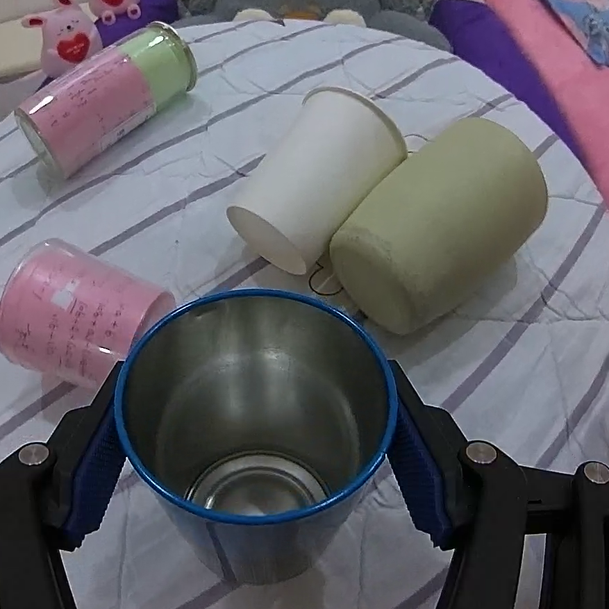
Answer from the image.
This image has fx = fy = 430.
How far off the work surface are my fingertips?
2.8 inches
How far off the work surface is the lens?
7.8 inches
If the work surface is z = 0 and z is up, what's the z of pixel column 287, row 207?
1.8 inches
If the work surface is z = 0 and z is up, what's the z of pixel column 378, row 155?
2.0 inches
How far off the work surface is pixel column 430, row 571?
0.0 inches
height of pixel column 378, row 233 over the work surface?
2.2 inches
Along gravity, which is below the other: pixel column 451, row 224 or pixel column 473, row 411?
pixel column 473, row 411
